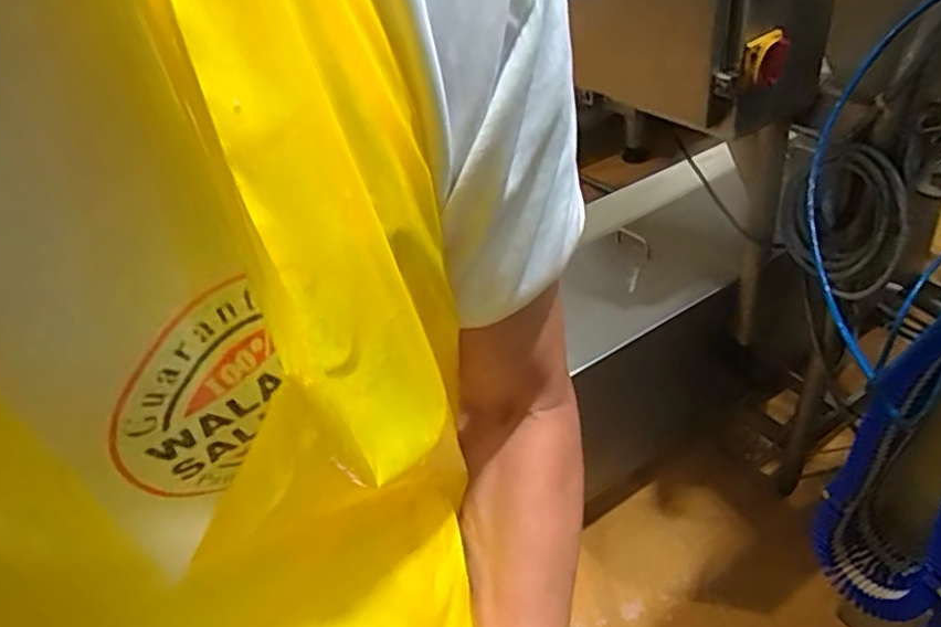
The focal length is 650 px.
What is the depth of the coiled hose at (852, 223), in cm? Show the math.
Edges: (847, 142), (847, 302)
Physical span ≈ 26.6 cm
Apparent span = 302 - 142 = 160 px
Depth = focal length · physical span / apparent span = 650 · 26.6 / 160 = 108.1 cm
